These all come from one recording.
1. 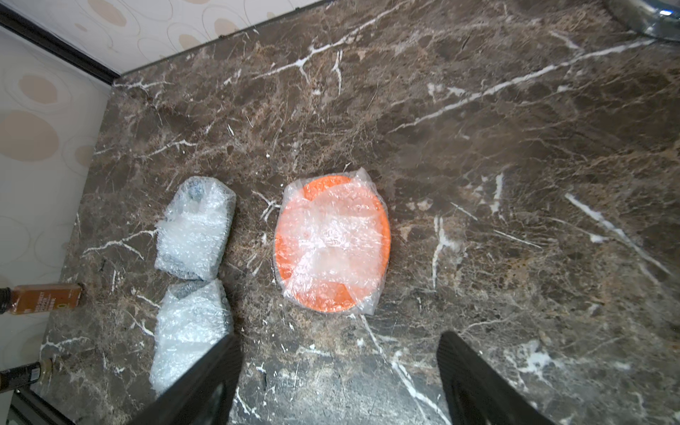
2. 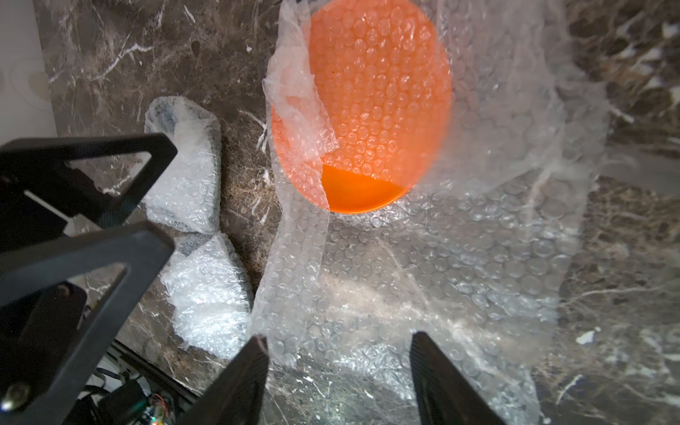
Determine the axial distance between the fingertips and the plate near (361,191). about 122 mm
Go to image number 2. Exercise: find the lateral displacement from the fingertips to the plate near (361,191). right by 17 mm
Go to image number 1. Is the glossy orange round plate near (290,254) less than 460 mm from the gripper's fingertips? yep
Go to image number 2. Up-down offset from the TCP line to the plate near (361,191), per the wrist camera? up by 12 mm
